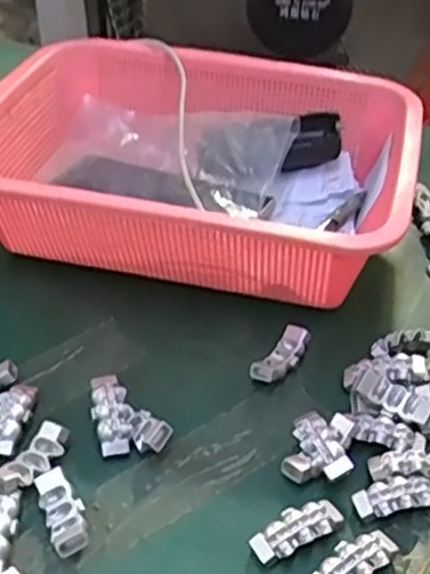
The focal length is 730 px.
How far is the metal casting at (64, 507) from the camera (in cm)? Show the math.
Edge pixels: (50, 469), (77, 554)
Actual size ≈ 4.4 cm
Size in the image = √((77 − 50)² + (554 − 469)²) = 89 px
Depth = focal length × actual size / size in the image = 730 × 4.4 / 89 = 36.1 cm
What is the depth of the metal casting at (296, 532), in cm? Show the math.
Edge pixels: (253, 553), (335, 506)
Actual size ≈ 4.7 cm
Size in the image = √((335 − 253)² + (553 − 506)²) = 95 px
Depth = focal length × actual size / size in the image = 730 × 4.7 / 95 = 36.1 cm
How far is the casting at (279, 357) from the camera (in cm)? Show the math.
Edge pixels: (306, 328), (257, 382)
Actual size ≈ 4.5 cm
Size in the image = √((306 − 257)² + (382 − 328)²) = 73 px
Depth = focal length × actual size / size in the image = 730 × 4.5 / 73 = 45.0 cm
